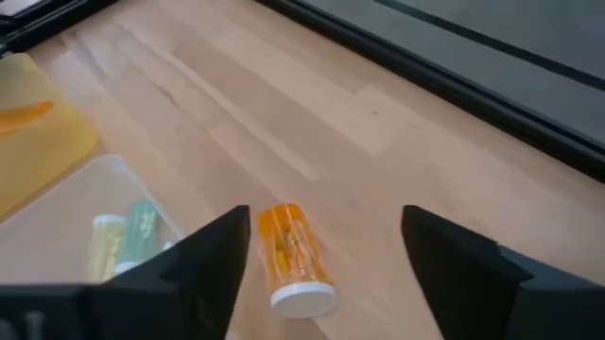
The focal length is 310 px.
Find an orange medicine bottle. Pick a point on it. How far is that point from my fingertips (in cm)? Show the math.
Where the fingertips would meet: at (331, 223), depth: about 10.9 cm
Orange medicine bottle: at (290, 255), depth: about 21.4 cm
Forward = object depth - fingertip depth = 21.4 - 10.9 = 10.5 cm
Right of the fingertips: about -1.8 cm
Down from the fingertips: about 4.0 cm
Distance = sqrt(forward^2 + right^2 + down^2) = sqrt(10.5^2 + (-1.8)^2 + 4.0^2) = 11.4 cm
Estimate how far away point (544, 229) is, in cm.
24.2
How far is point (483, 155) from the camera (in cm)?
28.1
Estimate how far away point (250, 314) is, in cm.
23.3
